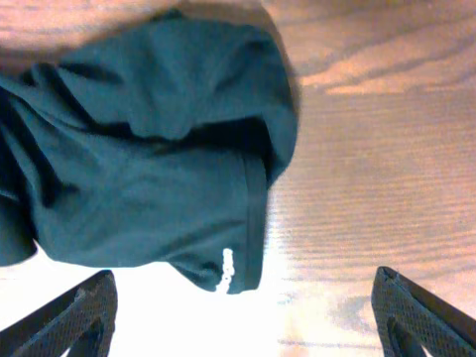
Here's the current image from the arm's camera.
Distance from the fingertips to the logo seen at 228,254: 17 cm.
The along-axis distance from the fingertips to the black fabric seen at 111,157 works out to 15 cm.
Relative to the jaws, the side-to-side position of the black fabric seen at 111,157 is 10 cm to the left.
